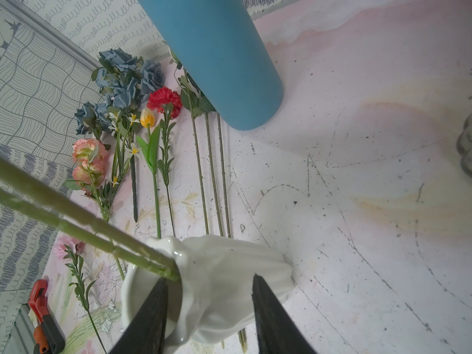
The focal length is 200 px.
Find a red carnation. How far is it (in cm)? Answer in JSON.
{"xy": [164, 95], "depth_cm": 39.0}
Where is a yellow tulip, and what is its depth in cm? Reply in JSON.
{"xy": [148, 115], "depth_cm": 45.2}
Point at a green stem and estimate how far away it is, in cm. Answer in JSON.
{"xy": [215, 196], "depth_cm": 30.9}
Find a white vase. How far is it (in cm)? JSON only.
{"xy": [218, 262], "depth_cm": 11.7}
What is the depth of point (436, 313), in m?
0.16
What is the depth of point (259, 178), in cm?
28.1
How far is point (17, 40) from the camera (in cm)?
54.9
